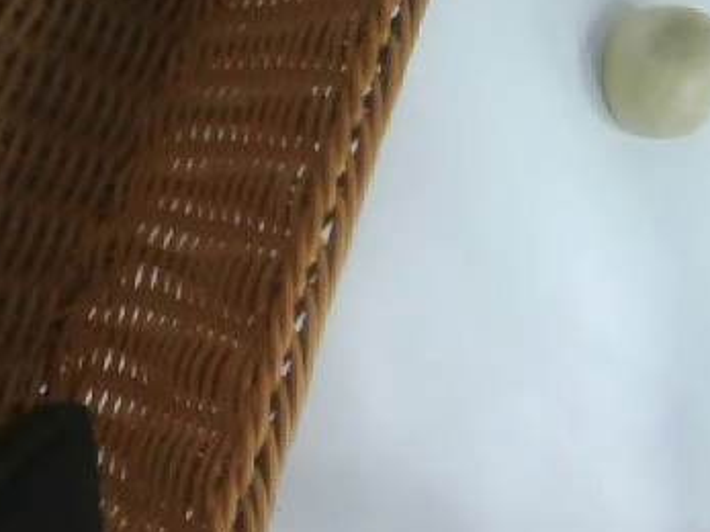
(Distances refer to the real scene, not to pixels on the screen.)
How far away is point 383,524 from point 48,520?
0.313 meters

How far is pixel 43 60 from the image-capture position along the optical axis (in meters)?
0.311

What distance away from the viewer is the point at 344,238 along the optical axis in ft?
0.907

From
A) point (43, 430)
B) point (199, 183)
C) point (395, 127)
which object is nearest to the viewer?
point (43, 430)

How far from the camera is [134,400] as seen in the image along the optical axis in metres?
0.297

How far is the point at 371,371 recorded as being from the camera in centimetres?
40.6

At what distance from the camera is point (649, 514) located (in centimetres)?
51.6

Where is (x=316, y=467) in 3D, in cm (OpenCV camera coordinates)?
(-1.4, 7.4, 39.2)

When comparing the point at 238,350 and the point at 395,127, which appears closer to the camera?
the point at 238,350

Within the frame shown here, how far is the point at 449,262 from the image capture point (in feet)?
1.407

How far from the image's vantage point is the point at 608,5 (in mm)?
482

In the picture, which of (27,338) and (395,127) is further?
(395,127)

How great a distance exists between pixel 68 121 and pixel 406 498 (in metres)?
0.198

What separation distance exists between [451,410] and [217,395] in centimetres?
17.6

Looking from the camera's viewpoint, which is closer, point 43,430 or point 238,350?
point 43,430

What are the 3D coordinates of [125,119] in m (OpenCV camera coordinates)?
(-0.069, -0.044, 0.327)

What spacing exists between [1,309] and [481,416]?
0.211 m

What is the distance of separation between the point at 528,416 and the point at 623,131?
14.3 cm

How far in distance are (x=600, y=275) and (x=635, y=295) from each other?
29 millimetres

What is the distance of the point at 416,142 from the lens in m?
0.416

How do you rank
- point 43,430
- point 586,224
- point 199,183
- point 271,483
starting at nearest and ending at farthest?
point 43,430 < point 271,483 < point 199,183 < point 586,224

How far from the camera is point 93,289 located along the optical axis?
316mm

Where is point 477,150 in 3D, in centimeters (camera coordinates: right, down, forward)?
(5.1, -4.8, 43.6)
